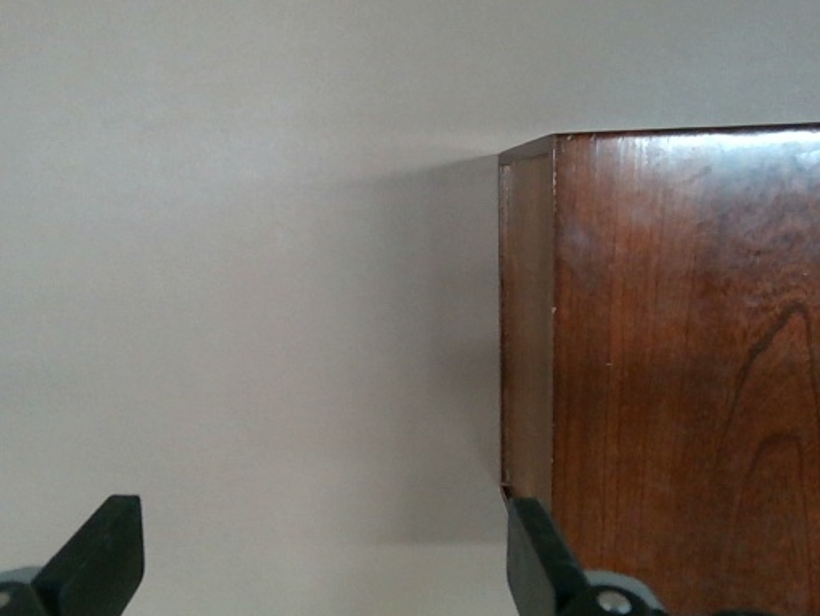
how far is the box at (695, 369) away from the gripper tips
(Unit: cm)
~33.9cm
